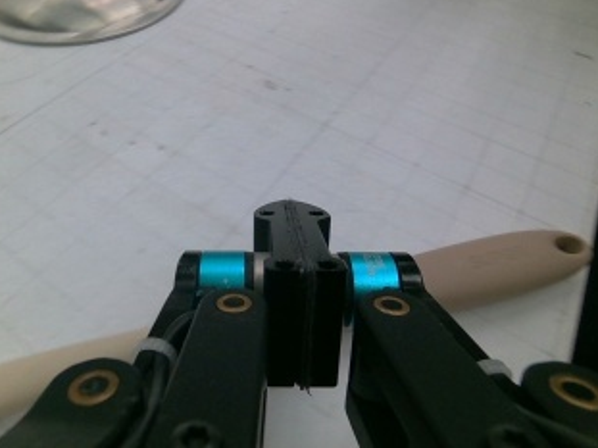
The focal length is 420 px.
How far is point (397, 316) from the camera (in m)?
0.066
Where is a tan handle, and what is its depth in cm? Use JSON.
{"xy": [477, 272], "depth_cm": 14.6}
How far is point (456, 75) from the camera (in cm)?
24.1
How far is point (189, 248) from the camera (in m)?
0.162
